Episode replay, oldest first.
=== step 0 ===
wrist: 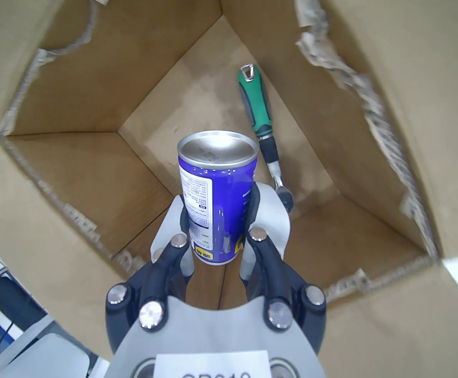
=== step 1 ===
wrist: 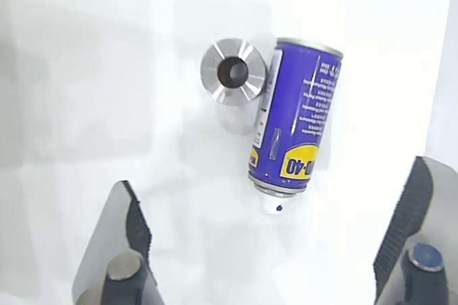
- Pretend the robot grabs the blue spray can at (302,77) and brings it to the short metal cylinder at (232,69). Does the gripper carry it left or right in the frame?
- Left.
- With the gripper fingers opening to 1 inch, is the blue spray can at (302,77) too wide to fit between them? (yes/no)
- Yes.
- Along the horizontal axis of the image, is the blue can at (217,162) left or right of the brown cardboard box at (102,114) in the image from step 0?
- Right.
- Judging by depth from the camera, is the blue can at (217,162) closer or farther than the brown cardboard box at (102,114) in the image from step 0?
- Closer.
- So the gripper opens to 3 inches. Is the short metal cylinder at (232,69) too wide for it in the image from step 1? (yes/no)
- No.
